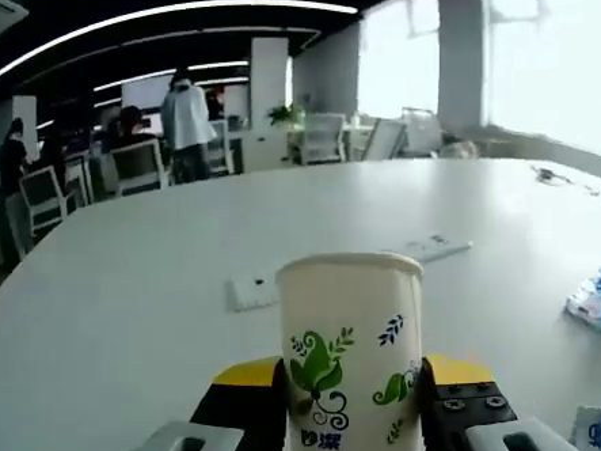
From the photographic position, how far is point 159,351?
195mm

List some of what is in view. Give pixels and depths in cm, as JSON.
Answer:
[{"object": "table", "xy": [126, 311], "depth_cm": 24.2}, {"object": "paper cup", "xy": [350, 363], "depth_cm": 8.1}]

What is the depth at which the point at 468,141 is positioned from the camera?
5.848 feet

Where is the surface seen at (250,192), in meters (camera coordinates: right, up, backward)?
(-0.111, 0.073, -0.627)

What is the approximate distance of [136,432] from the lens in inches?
4.86

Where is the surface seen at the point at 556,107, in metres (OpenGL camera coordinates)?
(1.986, 0.997, -1.466)

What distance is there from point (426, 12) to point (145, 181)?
11.398 ft

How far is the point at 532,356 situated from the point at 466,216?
1.037 feet

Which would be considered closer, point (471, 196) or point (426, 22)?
point (471, 196)

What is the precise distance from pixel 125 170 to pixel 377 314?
249.4 cm

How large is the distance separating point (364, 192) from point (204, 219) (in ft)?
1.036

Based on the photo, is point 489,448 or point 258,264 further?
point 258,264

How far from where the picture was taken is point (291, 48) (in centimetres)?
521.6

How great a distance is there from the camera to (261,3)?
273.1cm

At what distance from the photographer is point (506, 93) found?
1.874m

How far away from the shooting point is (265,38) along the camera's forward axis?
15.267 ft

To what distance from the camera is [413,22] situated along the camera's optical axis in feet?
8.980

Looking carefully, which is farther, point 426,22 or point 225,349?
point 426,22
